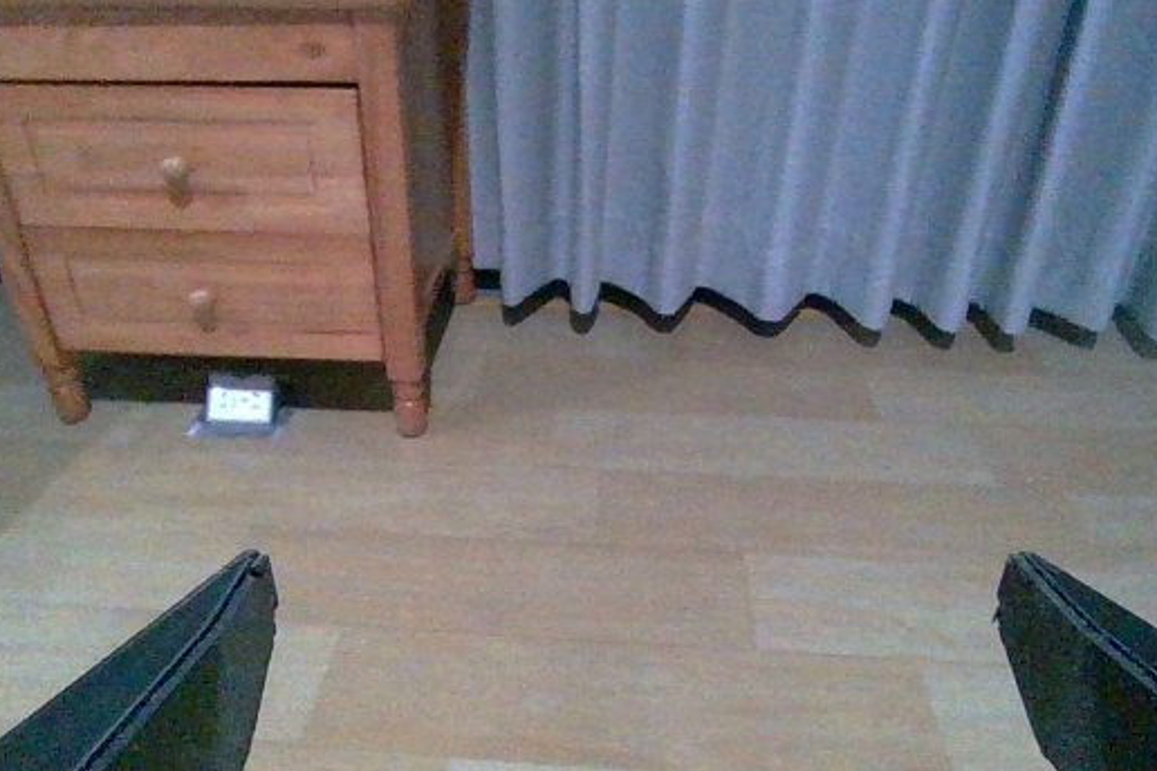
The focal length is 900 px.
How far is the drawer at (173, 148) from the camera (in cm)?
89.4
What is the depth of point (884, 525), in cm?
92.0
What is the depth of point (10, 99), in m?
0.847
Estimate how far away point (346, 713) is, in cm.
72.5
